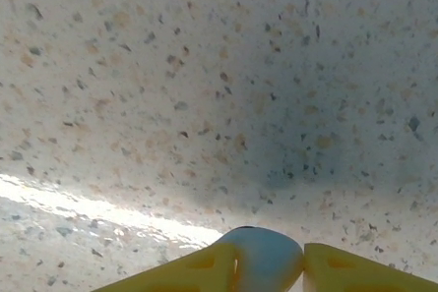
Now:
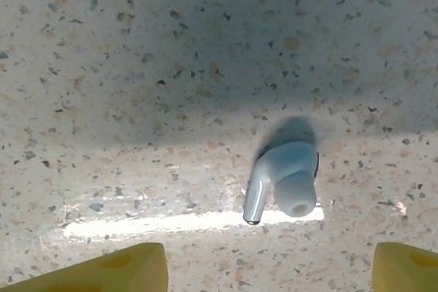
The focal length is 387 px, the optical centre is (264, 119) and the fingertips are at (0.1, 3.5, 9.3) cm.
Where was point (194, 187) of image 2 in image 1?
[173, 243]
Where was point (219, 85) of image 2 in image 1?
[240, 156]
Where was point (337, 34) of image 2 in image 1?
[366, 149]
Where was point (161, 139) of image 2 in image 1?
[161, 187]
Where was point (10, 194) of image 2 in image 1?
out of view
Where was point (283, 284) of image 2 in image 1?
out of view
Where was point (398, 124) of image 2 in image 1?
[390, 248]
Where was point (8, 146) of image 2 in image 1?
out of view
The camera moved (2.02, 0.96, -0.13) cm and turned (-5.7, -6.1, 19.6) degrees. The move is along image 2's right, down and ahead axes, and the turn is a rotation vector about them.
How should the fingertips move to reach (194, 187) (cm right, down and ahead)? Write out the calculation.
Same point in image 1: (173, 243)
Lens distortion: small
Without the rotation = (173, 243) rotated by (5.7, 6.1, -19.6) degrees = (255, 216)
Parallax in x = 255 - 194 = 61 px
Pixels from centre = 255 - 264 = -9 px
Depth = (focal length · move right - pixels from centre · move ahead) / parallax = (387 · 2.02 - (-9) · (-0.13)) / 61 = (781.74 - 1.17) / 61 = 780.57 / 61 = 12.8 cm
Right of the camera = (x - centre x) · depth / focal length = (194 - 264) · 12.8 / 387 = -2.3 cm
Down from the camera = (y - centre y) · depth / focal length = (187 - 119) · 12.8 / 387 = 2.2 cm
Offset = (right, down, depth) - fingertips = (-2.3, 2.2, 12.8) - (0.1, 3.5, 9.3) = (-2.4, -1.3, 3.5) cm
Between the fingers? no
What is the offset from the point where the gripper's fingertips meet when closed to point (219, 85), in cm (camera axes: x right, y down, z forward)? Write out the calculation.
Same point in image 1: (240, 156)
Lens distortion: small
Without the rotation = (240, 156) rotated by (5.7, 6.1, -19.6) degrees = (288, 117)
Parallax in x = 288 - 219 = 69 px
Pixels from centre = 288 - 264 = 24 px
Depth = (focal length · move right - pixels from centre · move ahead) / parallax = (387 · 2.02 - 24 · (-0.13)) / 69 = (781.74 - (-3.12)) / 69 = 784.86 / 69 = 11.4 cm
Right of the camera = (x - centre x) · depth / focal length = (219 - 264) · 11.4 / 387 = -1.3 cm
Down from the camera = (y - centre y) · depth / focal length = (85 - 119) · 11.4 / 387 = -1.0 cm
Offset = (right, down, depth) - fingertips = (-1.3, -1.0, 11.4) - (0.1, 3.5, 9.3) = (-1.4, -4.5, 2.1) cm
Between the fingers? no
